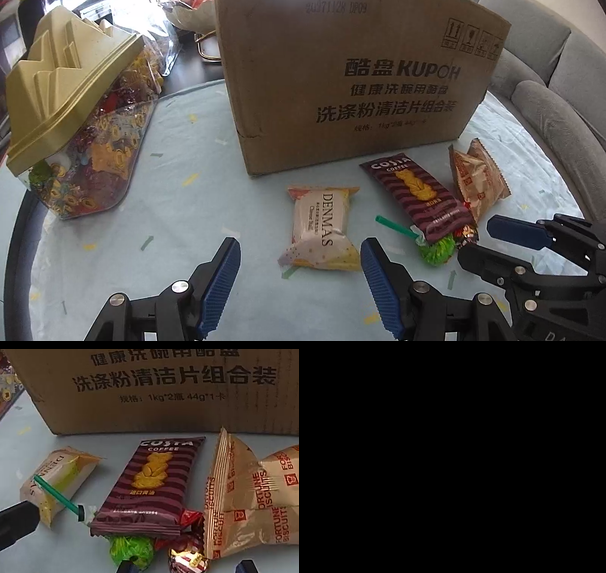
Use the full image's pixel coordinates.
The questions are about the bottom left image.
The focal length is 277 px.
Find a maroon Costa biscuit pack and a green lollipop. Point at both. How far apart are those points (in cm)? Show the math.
Maroon Costa biscuit pack: pixel (153, 484), depth ≈ 15.0 cm
Green lollipop: pixel (133, 549), depth ≈ 13.4 cm
Gap in the image plane ≈ 3.4 cm
Depth gap = 15.0 - 13.4 = 1.6 cm
Distance = √(gap in the image plane² + depth gap²) = √(3.4² + 1.6²) = 3.8 cm
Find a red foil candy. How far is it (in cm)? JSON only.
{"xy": [188, 567], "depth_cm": 12.9}
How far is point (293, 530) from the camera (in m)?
0.12
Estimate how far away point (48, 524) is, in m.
0.16
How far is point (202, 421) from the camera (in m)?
0.19
